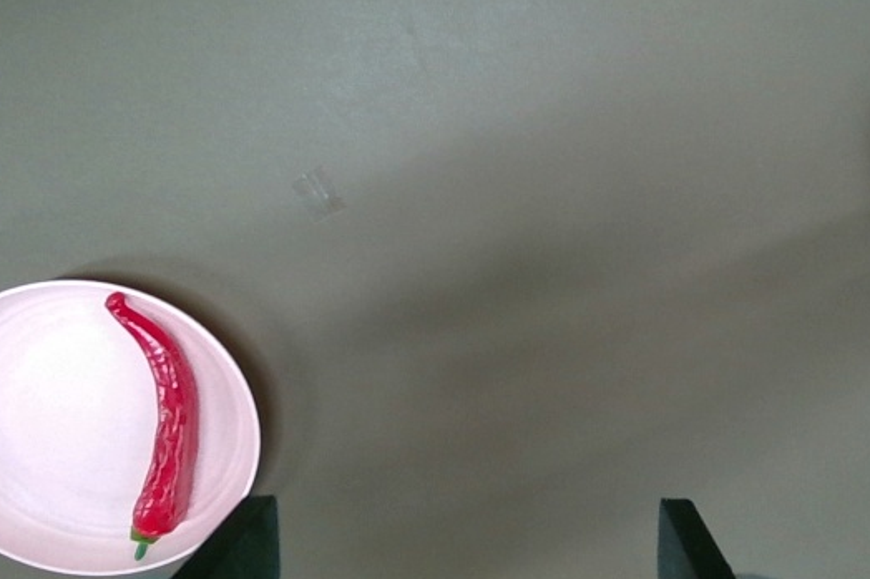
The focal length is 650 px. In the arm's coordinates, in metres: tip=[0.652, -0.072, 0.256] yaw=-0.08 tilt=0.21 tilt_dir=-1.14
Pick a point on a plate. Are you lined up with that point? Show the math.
Plate: pixel (65, 387)
Going straight down, the gripper lands at: (452, 260)
Offset right in the image ≈ -0.243 m
Offset up in the image ≈ -0.066 m
Image right, in the arm's axes = (cos(yaw), sin(yaw)) = (cos(-0.08), sin(-0.08)) = (0.997, -0.080)
Image up, in the arm's axes = (-sin(yaw), cos(yaw)) = (0.080, 0.997)
Move = offset right × image right + offset up × image up = -0.243 × (0.997, -0.080) + (-0.066) × (0.080, 0.997) = (-0.248, -0.046) m
New position = tip + move = (0.652, -0.072) + (-0.248, -0.046) = (0.404, -0.118) m
Distance to move = √((-0.248)² + (-0.046)²) = 0.252 m
Lined up (within 0.02 m)? 0.252 ≥ 0.02, so no
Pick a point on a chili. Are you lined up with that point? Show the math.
Chili: pixel (161, 506)
Going straight down, the gripper lands at: (452, 260)
Offset right in the image ≈ -0.193 m
Offset up in the image ≈ -0.146 m
Image right, in the arm's axes = (cos(yaw), sin(yaw)) = (cos(-0.08), sin(-0.08)) = (0.997, -0.080)
Image up, in the arm's axes = (-sin(yaw), cos(yaw)) = (0.080, 0.997)
Move = offset right × image right + offset up × image up = -0.193 × (0.997, -0.080) + (-0.146) × (0.080, 0.997) = (-0.204, -0.130) m
New position = tip + move = (0.652, -0.072) + (-0.204, -0.130) = (0.448, -0.202) m
Distance to move = √((-0.204)² + (-0.130)²) = 0.242 m
Lined up (within 0.02 m)? 0.242 ≥ 0.02, so no
